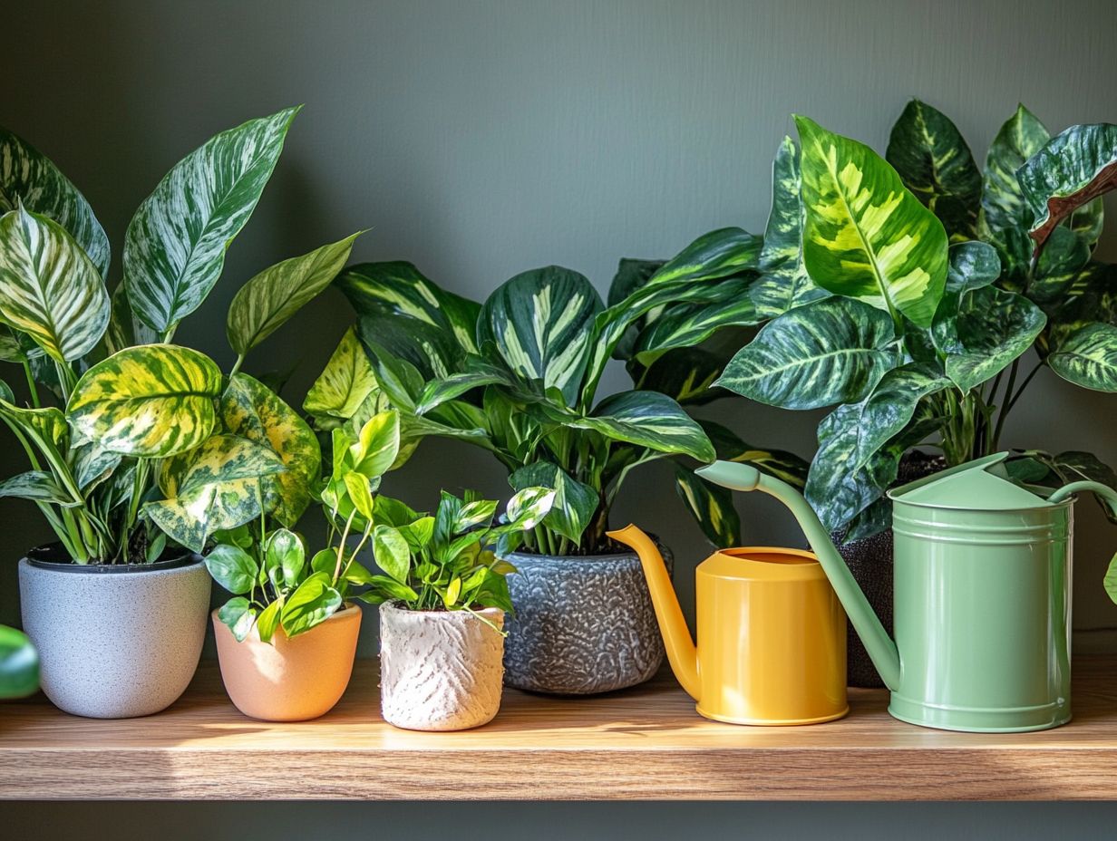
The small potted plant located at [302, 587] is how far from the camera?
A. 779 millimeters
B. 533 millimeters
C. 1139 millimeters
C
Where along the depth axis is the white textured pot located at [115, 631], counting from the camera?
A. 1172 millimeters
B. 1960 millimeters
A
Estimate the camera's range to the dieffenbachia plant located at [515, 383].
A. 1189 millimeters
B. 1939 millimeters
A
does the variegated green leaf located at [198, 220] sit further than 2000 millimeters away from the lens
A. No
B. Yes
A
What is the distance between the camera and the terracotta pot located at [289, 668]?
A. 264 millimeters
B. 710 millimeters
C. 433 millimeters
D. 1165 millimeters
D
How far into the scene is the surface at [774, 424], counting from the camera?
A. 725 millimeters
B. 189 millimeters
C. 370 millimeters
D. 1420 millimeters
D
